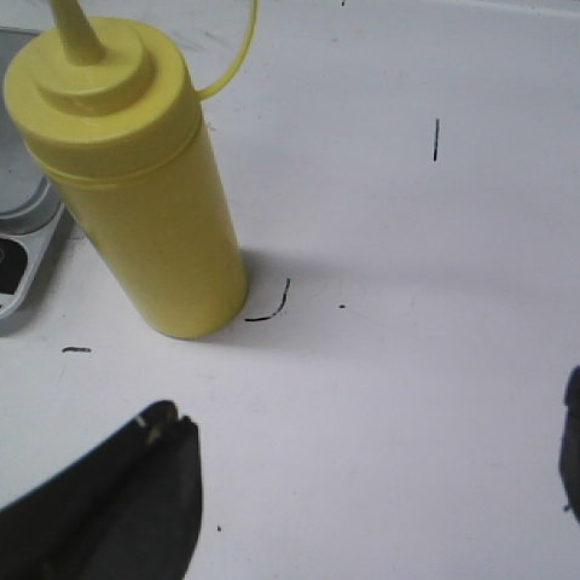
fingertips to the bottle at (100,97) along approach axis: 10.3 centimetres
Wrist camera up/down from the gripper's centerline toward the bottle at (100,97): up
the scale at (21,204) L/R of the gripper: left
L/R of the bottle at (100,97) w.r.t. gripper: left
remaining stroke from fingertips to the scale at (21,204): 22.4 centimetres
